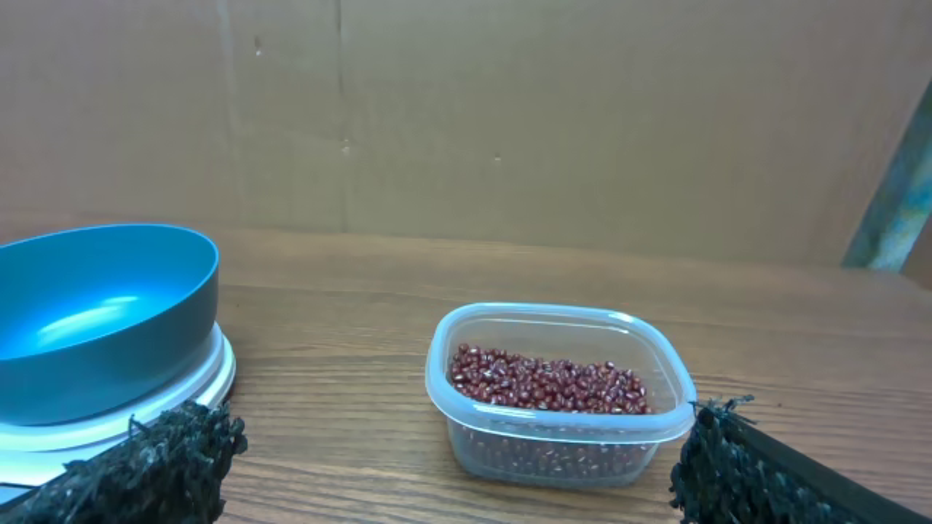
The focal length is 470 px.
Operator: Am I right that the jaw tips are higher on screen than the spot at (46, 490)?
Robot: Yes.
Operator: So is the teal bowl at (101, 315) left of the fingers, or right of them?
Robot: Left, no doubt.
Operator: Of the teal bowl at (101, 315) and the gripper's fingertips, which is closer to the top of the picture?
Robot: The teal bowl at (101, 315) is closer to the top edge than the gripper's fingertips.
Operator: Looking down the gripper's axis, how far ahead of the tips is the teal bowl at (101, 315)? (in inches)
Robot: The teal bowl at (101, 315) is 9.2in ahead.
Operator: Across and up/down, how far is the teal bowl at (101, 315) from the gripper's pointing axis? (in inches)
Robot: It's 10.9in left and 4.6in down in the gripper's frame.
